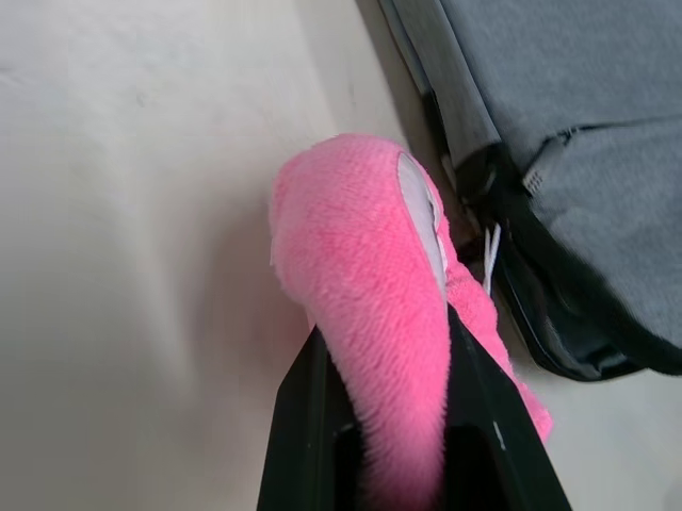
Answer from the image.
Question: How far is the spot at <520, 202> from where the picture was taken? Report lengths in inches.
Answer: It's roughly 5.5 inches from the lens.

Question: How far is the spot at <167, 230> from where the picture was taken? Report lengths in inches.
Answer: It's roughly 4.9 inches from the lens.

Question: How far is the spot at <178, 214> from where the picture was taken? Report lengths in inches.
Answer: It's roughly 4.9 inches from the lens.

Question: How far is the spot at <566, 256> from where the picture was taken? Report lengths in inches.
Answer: It's roughly 5.3 inches from the lens.

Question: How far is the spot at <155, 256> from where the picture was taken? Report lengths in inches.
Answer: It's roughly 4.7 inches from the lens.

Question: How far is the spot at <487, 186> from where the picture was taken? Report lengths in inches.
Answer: It's roughly 5.8 inches from the lens.

